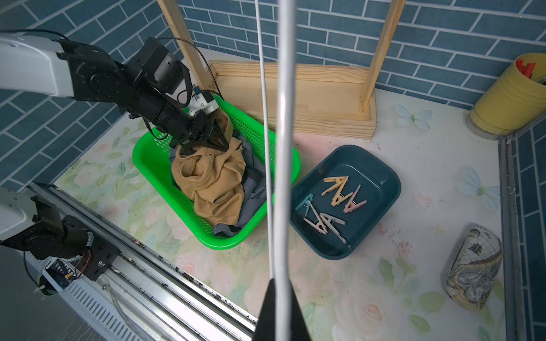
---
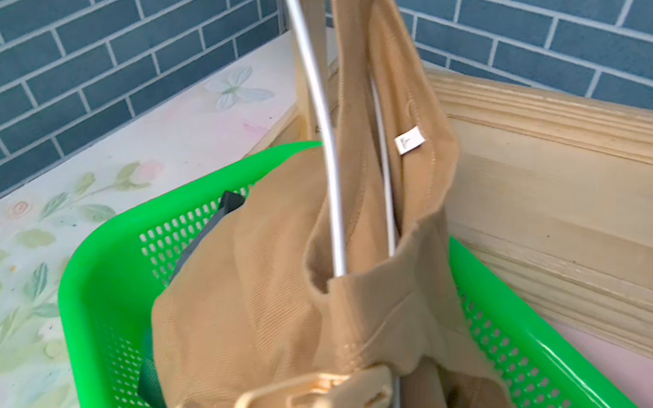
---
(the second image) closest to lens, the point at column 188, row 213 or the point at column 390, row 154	The point at column 390, row 154
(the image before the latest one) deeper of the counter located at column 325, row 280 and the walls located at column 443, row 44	The walls
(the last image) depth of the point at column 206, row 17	72 cm
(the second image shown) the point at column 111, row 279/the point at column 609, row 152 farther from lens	The point at column 609, row 152
